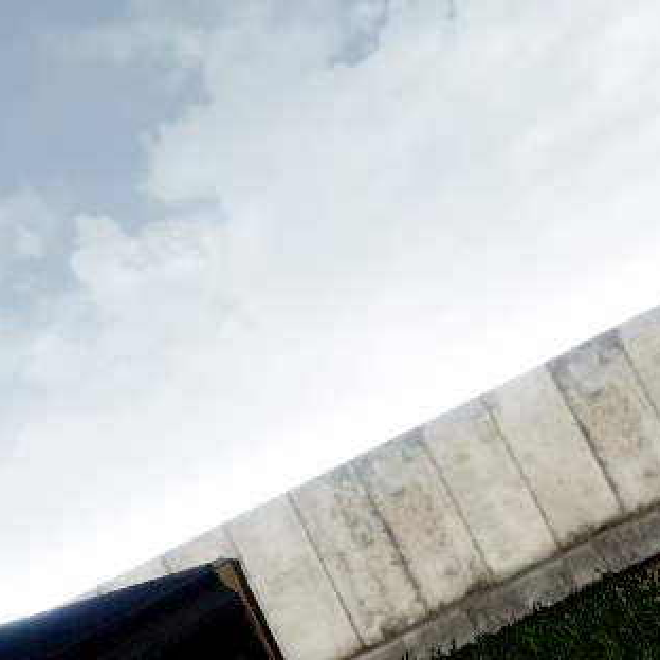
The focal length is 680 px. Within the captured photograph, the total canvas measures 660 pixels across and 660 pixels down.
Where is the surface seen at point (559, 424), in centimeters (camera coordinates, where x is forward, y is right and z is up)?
(1108, 388, -161)

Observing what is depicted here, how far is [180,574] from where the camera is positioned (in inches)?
127

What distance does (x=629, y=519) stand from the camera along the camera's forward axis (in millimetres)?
10813

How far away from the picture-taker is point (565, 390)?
11115 millimetres

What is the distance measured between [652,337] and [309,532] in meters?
6.63

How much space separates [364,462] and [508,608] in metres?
3.40

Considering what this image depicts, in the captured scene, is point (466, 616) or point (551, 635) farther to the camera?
point (466, 616)

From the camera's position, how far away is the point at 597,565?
1076 centimetres

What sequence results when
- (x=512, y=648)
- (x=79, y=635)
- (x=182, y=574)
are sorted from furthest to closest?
1. (x=512, y=648)
2. (x=182, y=574)
3. (x=79, y=635)

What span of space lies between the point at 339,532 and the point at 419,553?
140 cm

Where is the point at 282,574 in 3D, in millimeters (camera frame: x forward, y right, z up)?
(11301, -782, -4175)

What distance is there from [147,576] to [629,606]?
304 inches

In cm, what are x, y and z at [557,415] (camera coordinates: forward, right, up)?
(1110, 384, -147)

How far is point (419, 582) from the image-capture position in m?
11.1

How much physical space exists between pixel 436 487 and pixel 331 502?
181 centimetres

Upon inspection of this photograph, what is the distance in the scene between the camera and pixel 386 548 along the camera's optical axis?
11165 mm

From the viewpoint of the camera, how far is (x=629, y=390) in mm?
11015

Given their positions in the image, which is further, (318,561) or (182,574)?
(318,561)

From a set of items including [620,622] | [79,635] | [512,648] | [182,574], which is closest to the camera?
[79,635]

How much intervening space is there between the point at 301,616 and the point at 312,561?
0.94 metres

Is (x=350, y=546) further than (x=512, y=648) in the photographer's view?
Yes

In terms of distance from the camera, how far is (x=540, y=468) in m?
11.0

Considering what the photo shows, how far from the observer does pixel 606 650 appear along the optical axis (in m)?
8.06
